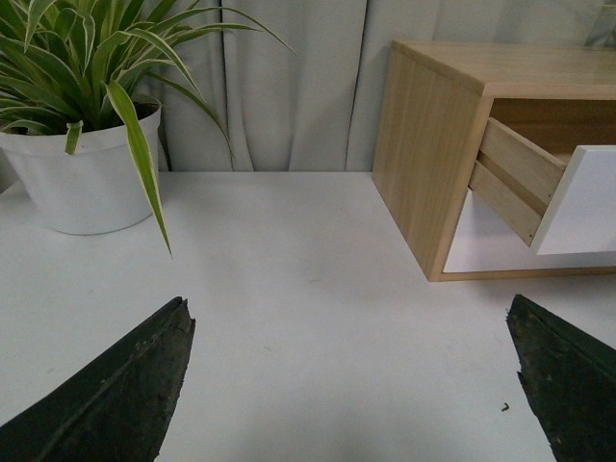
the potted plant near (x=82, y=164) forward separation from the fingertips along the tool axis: 30.8 cm
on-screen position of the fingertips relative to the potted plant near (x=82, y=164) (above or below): below
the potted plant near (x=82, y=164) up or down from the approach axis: down
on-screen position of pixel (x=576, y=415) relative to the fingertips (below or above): below
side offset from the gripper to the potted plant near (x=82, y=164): left: 24.7 cm
